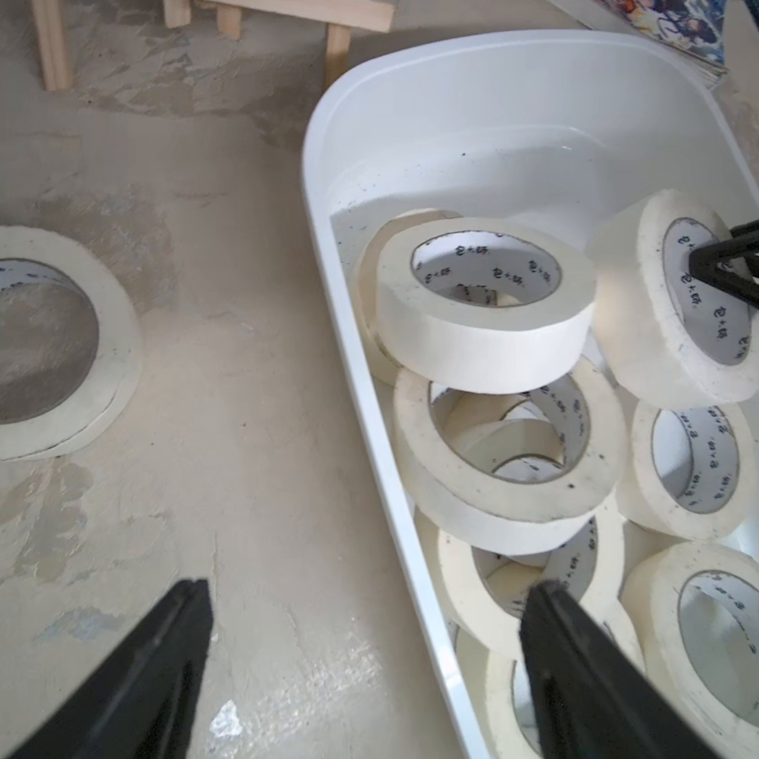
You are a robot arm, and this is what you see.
Question: What's the cream-coloured masking-tape roll near <483, 348>'s width? Give it in m. Tell me briefly.
Answer: Close to 0.104 m.

Question: distance camera the cream-coloured masking-tape roll near <483, 348>
Give it in m. Tell me briefly.
Answer: It's about 0.214 m away.

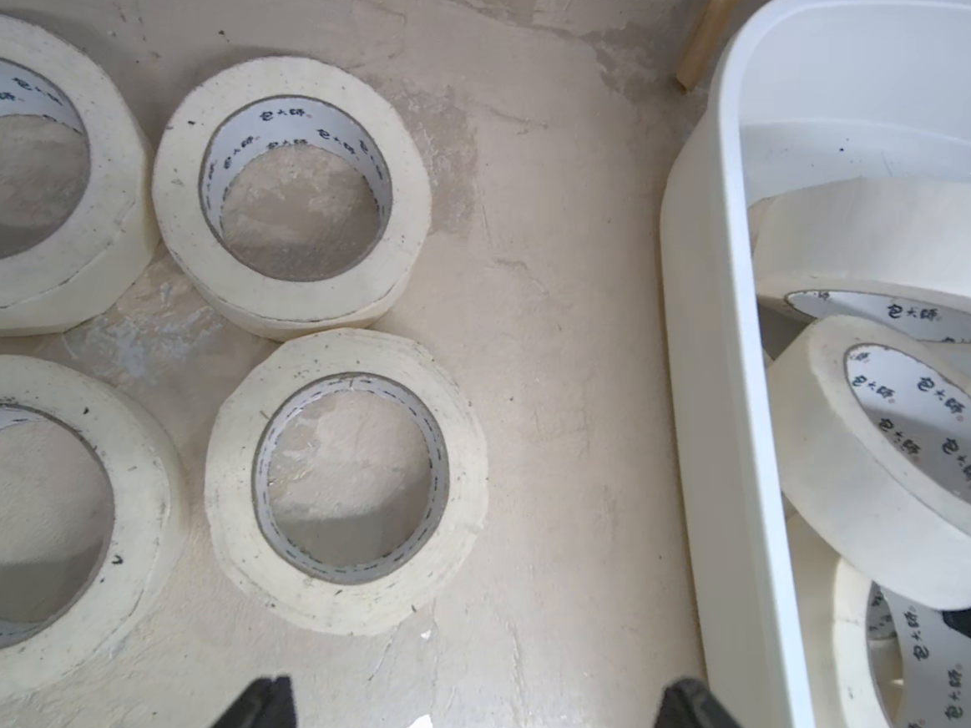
Question: What's the tape roll near <281, 99>'s width? Give it in m. Tell me briefly.
Answer: Close to 0.114 m.

Question: distance camera the tape roll near <281, 99>
Give it in m. Tell me briefly.
Answer: It's about 0.249 m away.

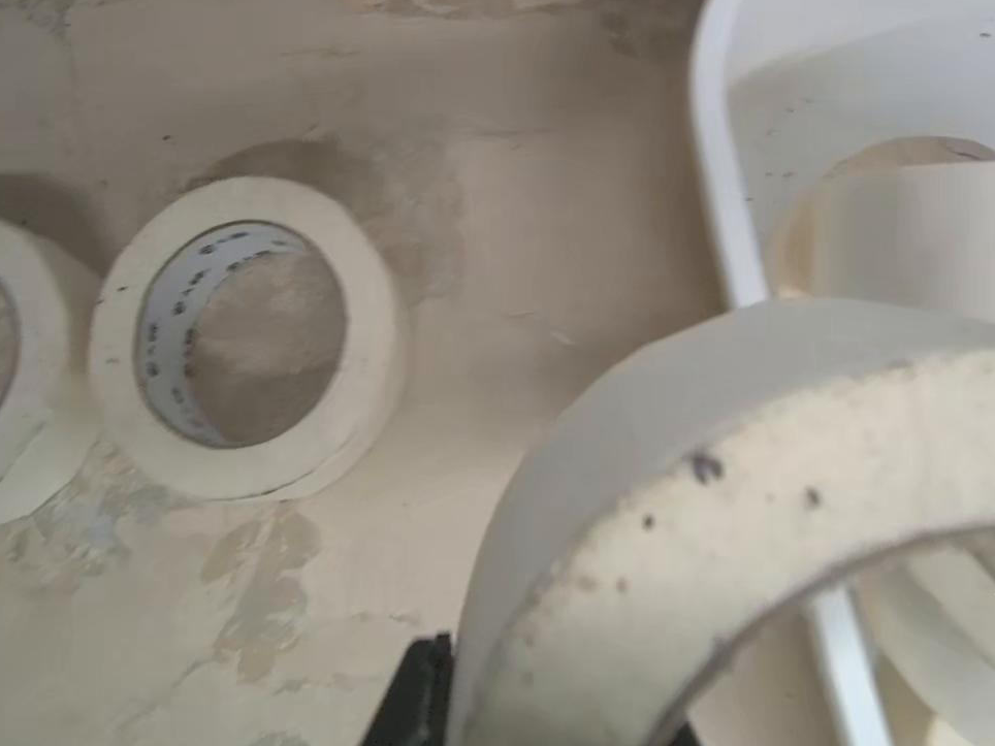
Question: distance camera the tape roll near <253, 216>
Give it in m. Tell me briefly.
Answer: It's about 0.268 m away.

